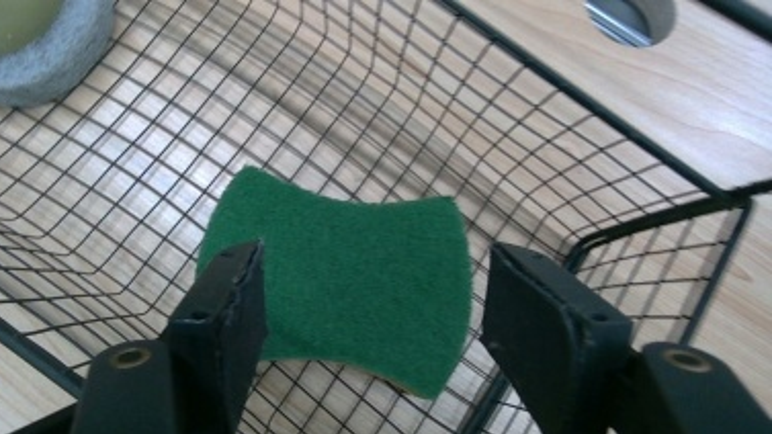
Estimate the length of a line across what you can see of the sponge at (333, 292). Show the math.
Real size ~ 5.7 cm
Edge pixels: (323, 360), (347, 204)
Size in the image = sqrt((347 - 323)**2 + (360 - 204)**2) = 158 px
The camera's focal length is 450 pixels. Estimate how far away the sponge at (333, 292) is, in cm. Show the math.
Distance = focal length * real size / size in the image = 450 * 5.7 / 158 = 16.2 cm
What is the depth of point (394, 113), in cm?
20.7
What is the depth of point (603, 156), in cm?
21.3
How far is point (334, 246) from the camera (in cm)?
16.4
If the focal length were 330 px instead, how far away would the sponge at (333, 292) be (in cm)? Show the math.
Distance = focal length * real size / size in the image = 330 * 5.7 / 158 = 11.9 cm
